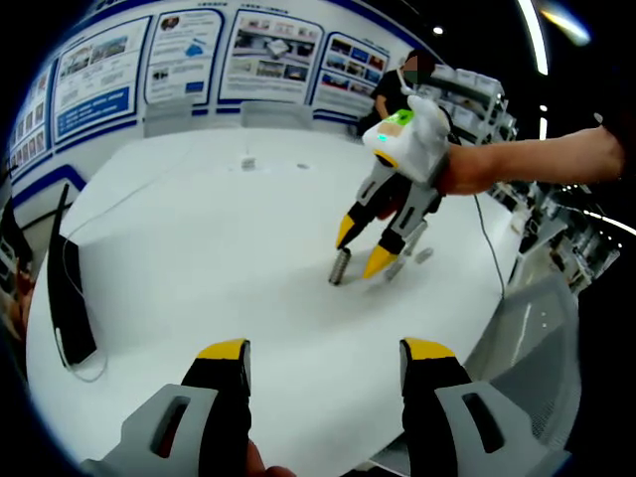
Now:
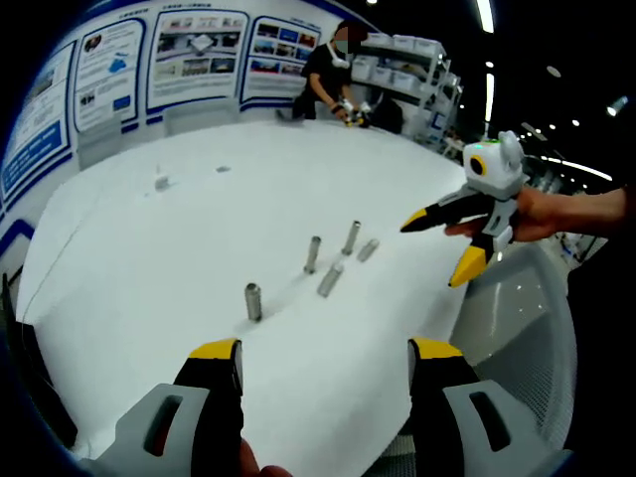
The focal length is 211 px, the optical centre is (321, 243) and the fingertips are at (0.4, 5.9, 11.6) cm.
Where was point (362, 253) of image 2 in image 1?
[418, 258]
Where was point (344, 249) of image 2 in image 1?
[405, 252]
